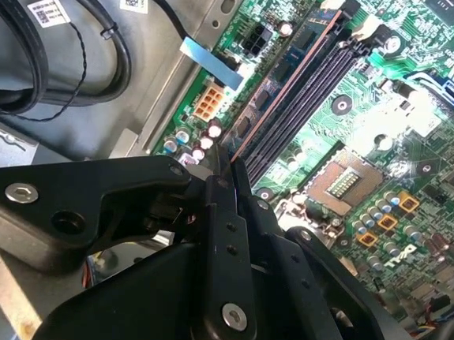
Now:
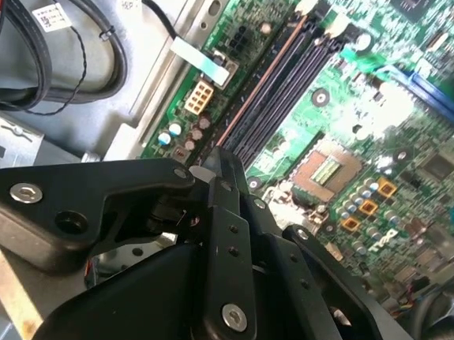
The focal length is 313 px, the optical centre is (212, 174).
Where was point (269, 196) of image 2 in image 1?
[282, 208]
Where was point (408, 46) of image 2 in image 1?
[442, 51]
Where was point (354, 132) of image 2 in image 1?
[377, 142]
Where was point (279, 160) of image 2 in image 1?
[293, 171]
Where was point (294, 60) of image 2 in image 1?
[315, 64]
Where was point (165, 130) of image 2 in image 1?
[171, 137]
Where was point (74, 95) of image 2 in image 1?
[73, 98]
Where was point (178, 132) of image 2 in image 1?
[186, 140]
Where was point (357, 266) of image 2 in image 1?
[371, 281]
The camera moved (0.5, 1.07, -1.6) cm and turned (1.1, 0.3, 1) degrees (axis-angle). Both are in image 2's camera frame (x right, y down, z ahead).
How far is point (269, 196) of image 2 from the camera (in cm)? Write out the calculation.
In image 1: (282, 208)
Lens distortion: small
Without the rotation = (282, 208) rotated by (-1.1, -0.3, -1) degrees = (281, 213)
Parallax in y = 213 - 196 = 17 px
Pixels from centre = 213 - 174 = 39 px
Depth = (focal length × move down - pixels from centre × move ahead) / parallax = (313 × 1.07 - 39 × (-1.6)) / 17 = (334.91 - (-62.4)) / 17 = 397.31 / 17 = 23.4 cm
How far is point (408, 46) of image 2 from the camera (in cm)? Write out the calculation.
In image 1: (442, 51)
Lens distortion: small
Without the rotation = (442, 51) rotated by (-1.1, -0.3, -1) degrees = (436, 54)
Parallax in x = 436 - 408 = 28 px
Pixels from centre = 436 - 212 = 224 px
Depth = (focal length × move right - pixels from centre × move ahead) / parallax = (313 × 0.5 - 224 × (-1.6)) / 28 = (156.5 - (-358.4)) / 28 = 514.9 / 28 = 18.4 cm
